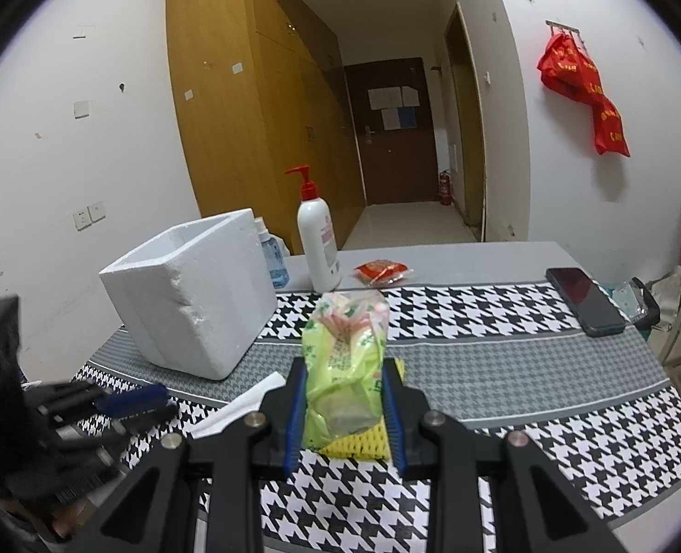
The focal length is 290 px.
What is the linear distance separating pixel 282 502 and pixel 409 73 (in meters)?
4.079

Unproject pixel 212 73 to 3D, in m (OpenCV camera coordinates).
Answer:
(-0.724, -1.164, 1.179)

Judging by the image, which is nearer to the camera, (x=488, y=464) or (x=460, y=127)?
(x=488, y=464)

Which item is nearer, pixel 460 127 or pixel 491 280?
pixel 491 280

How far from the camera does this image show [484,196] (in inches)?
74.06

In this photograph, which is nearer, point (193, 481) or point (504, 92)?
point (193, 481)

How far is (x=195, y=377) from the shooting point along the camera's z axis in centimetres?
32.2

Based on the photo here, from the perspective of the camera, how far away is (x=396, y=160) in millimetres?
3574

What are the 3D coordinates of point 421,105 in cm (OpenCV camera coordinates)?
(104.1, -226.2, 311.8)

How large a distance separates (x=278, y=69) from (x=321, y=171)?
0.930 m

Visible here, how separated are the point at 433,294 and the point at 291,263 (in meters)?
0.315

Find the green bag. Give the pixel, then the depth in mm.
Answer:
[343,371], 110 mm

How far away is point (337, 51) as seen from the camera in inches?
111.26

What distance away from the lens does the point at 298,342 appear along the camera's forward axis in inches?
14.05

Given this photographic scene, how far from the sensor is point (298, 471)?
0.641 feet

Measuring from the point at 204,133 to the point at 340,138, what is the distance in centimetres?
176.5

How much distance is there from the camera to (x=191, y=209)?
1.562 metres

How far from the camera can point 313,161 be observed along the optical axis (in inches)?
79.53
